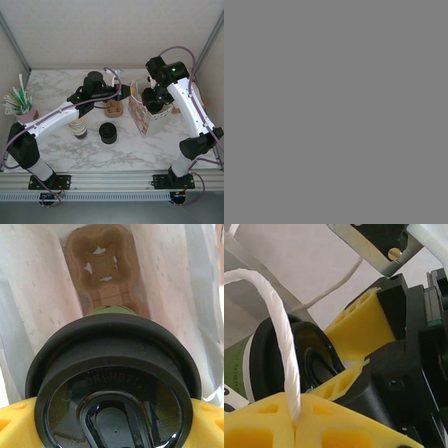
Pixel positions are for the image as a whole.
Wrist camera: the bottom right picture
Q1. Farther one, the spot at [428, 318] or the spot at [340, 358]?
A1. spot at [340, 358]

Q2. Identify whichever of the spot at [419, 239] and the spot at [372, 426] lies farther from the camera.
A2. spot at [419, 239]

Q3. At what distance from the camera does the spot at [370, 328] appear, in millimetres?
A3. 218

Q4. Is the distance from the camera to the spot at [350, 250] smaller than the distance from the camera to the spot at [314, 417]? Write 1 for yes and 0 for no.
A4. 0

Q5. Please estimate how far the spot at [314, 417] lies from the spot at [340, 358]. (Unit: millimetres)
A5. 158

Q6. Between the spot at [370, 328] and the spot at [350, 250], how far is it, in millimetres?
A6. 404

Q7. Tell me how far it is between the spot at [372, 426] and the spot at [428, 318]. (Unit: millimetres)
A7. 79

